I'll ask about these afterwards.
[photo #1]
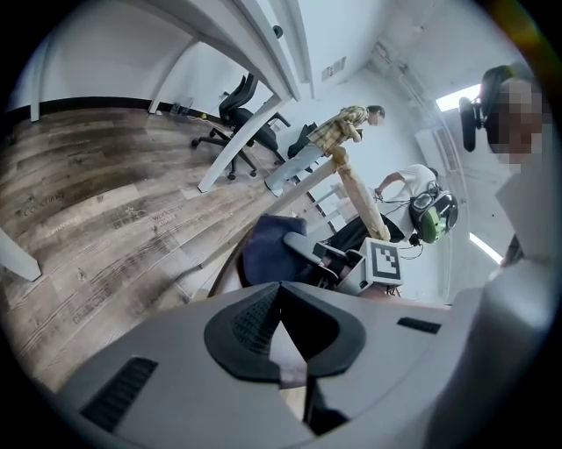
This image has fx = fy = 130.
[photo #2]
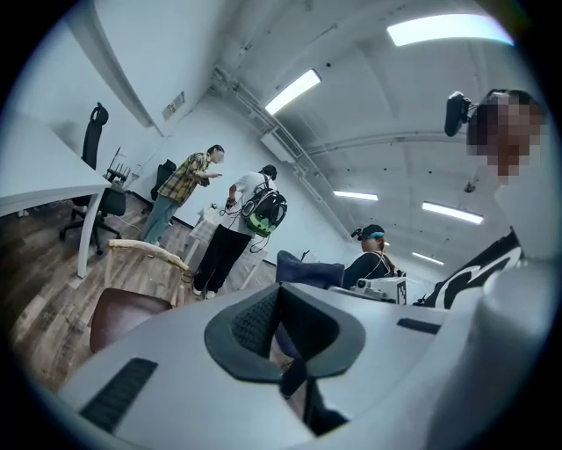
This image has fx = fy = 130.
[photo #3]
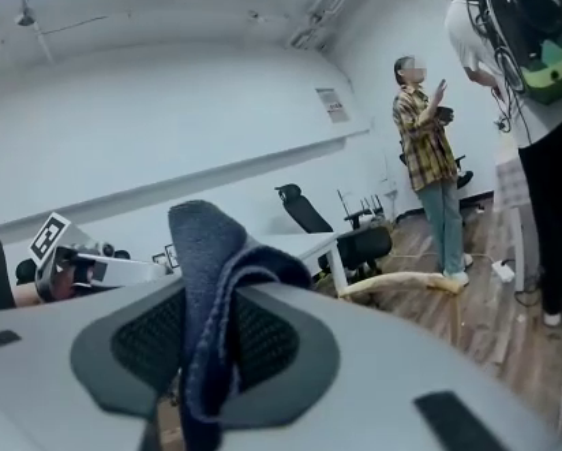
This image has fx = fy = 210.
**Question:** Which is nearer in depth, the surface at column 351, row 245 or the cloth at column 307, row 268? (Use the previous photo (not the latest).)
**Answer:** The cloth at column 307, row 268 is in front.

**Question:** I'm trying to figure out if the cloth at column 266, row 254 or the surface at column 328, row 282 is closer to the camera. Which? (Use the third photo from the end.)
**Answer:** The surface at column 328, row 282 is nearer the lens.

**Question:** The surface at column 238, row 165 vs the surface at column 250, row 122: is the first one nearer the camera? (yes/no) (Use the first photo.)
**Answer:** no

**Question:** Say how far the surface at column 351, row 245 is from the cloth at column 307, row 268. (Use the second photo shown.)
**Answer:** Straight line: 6683 mm.

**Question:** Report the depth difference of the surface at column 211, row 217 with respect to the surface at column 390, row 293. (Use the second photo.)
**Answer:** The surface at column 211, row 217 is farther by 1478 mm.

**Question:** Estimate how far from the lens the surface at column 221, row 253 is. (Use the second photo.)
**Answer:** The surface at column 221, row 253 sits about 1308 mm away.

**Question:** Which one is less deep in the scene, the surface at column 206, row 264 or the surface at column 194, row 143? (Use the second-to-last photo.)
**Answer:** I'd say the surface at column 206, row 264.

